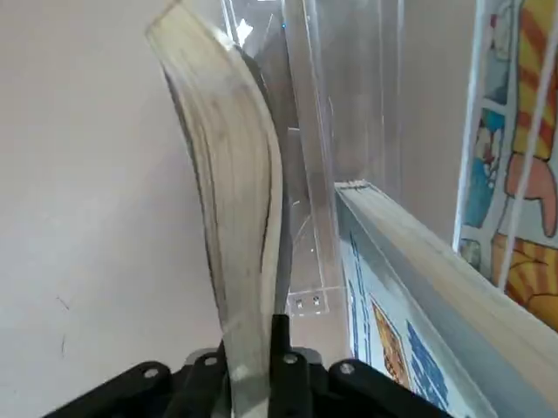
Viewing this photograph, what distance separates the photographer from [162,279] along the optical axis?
379mm

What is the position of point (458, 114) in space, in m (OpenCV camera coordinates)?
(0.152, -0.082, 0.285)

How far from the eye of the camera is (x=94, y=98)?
0.284 m

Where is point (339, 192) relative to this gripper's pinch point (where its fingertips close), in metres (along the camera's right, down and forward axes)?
(0.047, -0.067, 0.065)

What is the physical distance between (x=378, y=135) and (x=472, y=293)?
200 mm

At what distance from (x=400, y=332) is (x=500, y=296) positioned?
5.7 centimetres

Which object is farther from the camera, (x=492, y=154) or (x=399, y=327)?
(x=399, y=327)

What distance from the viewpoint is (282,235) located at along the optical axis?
5.36 inches

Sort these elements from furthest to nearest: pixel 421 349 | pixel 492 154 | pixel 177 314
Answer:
1. pixel 177 314
2. pixel 421 349
3. pixel 492 154

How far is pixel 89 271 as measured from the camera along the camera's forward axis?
0.372 m

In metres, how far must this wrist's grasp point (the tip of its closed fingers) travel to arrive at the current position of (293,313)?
0.257

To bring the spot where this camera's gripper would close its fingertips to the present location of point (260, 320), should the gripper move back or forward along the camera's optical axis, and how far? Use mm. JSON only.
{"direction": "back", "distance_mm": 33}

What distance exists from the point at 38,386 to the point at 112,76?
17.85 inches

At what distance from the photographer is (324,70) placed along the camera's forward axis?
272 mm

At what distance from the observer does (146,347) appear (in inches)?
17.01

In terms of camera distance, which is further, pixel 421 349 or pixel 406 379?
pixel 406 379

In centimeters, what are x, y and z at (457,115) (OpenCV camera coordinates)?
(15.1, -8.1, 28.6)

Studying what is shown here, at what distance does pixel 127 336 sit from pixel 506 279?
1.401ft

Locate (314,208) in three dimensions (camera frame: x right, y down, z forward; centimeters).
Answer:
(3.4, -0.2, 33.3)

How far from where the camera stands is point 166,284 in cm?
38.2

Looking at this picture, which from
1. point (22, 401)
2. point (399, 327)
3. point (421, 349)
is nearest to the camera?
point (421, 349)

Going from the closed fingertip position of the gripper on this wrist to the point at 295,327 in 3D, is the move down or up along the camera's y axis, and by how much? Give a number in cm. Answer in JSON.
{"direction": "down", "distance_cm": 9.1}

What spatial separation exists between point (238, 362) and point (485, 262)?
10.7 cm

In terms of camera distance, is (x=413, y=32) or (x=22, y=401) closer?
(x=413, y=32)

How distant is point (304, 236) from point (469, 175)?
0.223 m

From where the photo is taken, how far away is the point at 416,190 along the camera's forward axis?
321 millimetres

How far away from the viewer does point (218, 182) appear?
11.7cm
